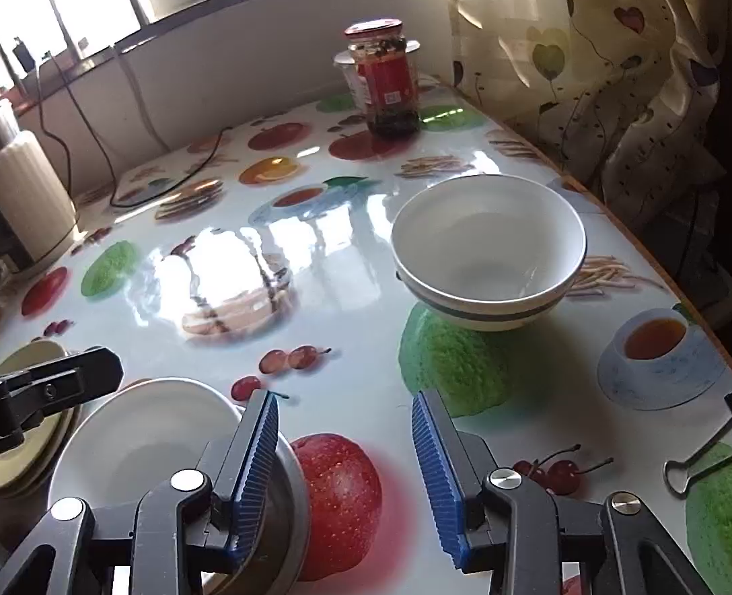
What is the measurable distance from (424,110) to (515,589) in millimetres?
545

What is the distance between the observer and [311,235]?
35.4 centimetres

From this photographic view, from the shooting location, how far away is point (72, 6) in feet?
1.430

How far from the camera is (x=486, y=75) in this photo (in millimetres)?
528

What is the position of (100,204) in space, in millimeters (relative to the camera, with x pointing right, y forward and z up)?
(-419, 547, 147)

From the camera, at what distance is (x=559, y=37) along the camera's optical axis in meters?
0.409

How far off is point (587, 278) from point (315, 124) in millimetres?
431

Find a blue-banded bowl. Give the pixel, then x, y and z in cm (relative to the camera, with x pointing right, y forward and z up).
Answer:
[486,253], at (7.8, 25.6, 2.8)

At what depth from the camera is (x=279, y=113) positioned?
61.6cm

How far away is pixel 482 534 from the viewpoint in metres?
0.069

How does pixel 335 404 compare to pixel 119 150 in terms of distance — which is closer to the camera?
pixel 335 404

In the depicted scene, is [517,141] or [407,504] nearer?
[407,504]

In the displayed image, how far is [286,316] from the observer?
0.292m

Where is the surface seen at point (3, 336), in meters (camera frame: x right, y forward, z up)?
(-0.443, 0.360, -0.051)

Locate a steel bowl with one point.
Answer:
(267, 542)

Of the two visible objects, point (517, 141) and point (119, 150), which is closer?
point (517, 141)

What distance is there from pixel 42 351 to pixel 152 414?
0.676 ft

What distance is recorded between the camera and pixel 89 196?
59.2 centimetres

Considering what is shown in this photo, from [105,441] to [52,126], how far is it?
696 mm
